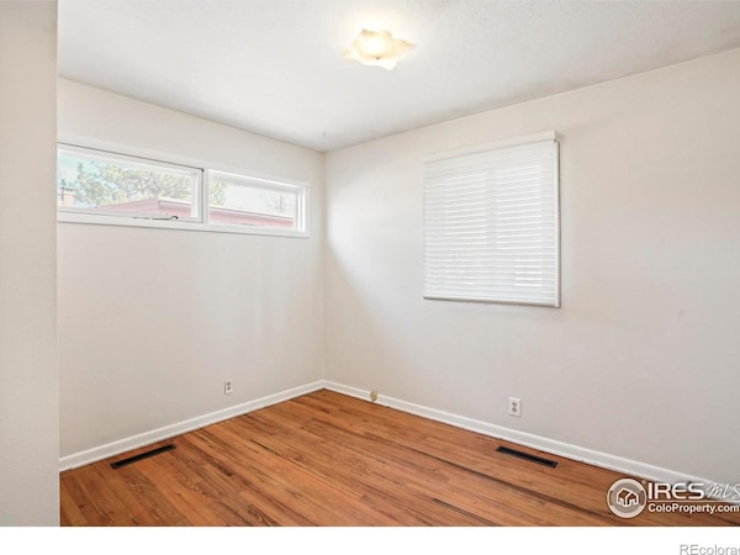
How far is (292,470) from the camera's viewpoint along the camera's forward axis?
2.57 meters

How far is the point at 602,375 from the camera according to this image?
8.82 ft

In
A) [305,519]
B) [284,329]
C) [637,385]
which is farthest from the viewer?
[284,329]

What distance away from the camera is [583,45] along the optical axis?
2198 mm

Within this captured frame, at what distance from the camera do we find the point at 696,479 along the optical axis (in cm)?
237

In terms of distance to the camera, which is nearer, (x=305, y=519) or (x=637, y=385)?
(x=305, y=519)

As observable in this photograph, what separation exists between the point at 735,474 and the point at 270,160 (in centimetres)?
400

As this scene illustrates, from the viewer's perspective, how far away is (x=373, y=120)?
10.9ft

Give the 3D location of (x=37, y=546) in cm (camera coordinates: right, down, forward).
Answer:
(-86, 70, 103)

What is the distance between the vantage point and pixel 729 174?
2267mm

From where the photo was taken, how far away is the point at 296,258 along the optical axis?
13.3 feet

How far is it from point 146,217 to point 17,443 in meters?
2.07

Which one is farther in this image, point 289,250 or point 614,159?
point 289,250

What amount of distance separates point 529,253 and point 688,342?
3.46 feet

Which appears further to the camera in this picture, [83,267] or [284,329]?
[284,329]

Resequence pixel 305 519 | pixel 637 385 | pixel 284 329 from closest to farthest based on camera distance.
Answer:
pixel 305 519 < pixel 637 385 < pixel 284 329

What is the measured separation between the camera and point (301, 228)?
4165mm

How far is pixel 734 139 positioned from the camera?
2.25m

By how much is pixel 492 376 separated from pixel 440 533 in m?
2.09

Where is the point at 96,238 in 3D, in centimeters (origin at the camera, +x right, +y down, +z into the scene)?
(-185, -26, 270)

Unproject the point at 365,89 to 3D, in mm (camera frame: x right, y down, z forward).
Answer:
(-32, -1285, 2748)

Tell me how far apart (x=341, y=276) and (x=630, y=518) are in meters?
2.94

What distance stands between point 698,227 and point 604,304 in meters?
0.66
